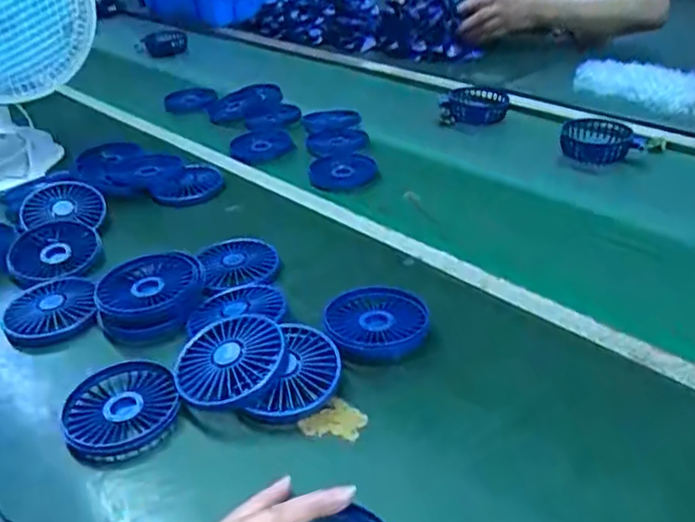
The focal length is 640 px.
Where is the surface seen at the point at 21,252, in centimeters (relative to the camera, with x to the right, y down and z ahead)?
(-32.5, -0.9, 64.3)

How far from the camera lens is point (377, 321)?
0.536 metres

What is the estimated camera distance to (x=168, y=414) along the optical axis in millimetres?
472

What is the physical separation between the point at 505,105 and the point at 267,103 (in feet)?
1.258

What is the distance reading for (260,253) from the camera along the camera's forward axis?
638 mm

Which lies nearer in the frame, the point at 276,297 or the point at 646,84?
the point at 276,297

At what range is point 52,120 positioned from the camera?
32.43 inches

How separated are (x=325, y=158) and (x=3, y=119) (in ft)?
1.267

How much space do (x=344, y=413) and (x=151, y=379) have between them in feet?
0.515

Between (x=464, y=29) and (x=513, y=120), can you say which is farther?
(x=464, y=29)

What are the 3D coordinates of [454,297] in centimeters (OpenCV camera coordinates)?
(9.8, 3.3, 58.2)

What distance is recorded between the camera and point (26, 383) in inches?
21.12

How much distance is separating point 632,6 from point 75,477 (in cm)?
133.0

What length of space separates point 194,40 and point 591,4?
0.822m

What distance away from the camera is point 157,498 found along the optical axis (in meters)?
0.424

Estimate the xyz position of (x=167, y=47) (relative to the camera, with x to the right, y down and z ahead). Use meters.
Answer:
(-0.367, -0.435, 1.309)

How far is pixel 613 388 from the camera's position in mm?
485

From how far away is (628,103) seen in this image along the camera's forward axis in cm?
99.8

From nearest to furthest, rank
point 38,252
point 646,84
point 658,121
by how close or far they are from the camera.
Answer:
point 38,252, point 658,121, point 646,84

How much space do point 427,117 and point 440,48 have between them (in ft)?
1.159

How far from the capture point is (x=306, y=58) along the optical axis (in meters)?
1.223

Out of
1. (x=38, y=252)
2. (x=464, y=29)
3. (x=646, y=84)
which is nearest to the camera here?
(x=38, y=252)

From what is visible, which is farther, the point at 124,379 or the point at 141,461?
the point at 124,379
